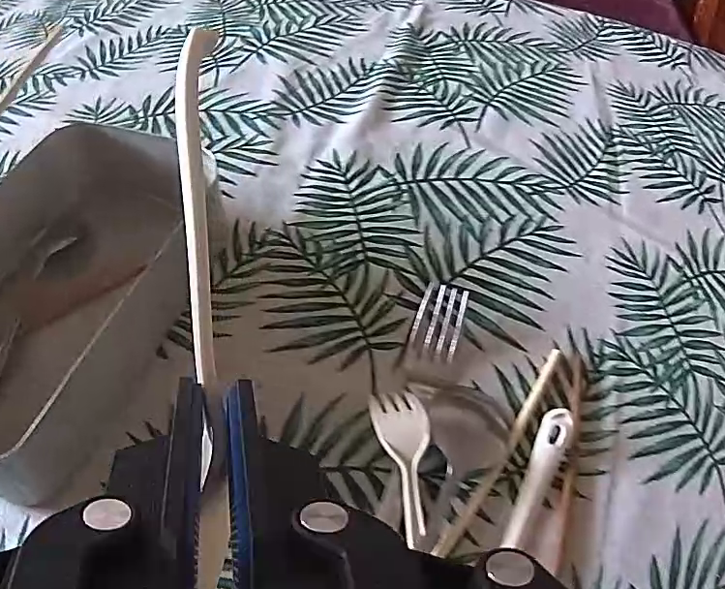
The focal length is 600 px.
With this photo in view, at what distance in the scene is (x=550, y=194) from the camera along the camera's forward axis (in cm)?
38.7

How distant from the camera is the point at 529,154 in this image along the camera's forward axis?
41.4cm

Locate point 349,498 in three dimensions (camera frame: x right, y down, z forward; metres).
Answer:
(-0.003, 0.091, 0.258)

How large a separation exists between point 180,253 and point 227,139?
0.151 meters

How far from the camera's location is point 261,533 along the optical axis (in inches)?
3.16

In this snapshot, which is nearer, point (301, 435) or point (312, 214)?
point (301, 435)

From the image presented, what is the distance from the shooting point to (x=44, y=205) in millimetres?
330

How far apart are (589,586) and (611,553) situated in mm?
19

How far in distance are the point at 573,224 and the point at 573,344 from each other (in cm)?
9.3

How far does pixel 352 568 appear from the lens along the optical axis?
2.92 inches

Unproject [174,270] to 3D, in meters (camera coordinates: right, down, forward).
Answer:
(-0.092, -0.011, 0.284)

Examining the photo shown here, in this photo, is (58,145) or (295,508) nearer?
(295,508)

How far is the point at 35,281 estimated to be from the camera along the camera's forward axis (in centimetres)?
31.4

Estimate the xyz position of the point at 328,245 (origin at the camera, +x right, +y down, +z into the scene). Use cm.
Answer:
(-2.0, -2.8, 34.9)

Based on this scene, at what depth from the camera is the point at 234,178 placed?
38.0cm

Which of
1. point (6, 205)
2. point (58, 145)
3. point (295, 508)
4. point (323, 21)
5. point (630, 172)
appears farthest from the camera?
point (323, 21)

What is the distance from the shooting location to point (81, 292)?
12.32 inches

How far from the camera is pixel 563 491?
0.263m

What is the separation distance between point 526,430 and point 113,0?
1.935 feet

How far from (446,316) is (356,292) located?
0.051 metres

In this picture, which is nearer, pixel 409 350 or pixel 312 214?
pixel 409 350

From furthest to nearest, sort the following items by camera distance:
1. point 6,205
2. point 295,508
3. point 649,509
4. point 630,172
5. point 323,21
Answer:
point 323,21 → point 630,172 → point 6,205 → point 649,509 → point 295,508

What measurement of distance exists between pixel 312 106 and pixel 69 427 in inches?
11.87
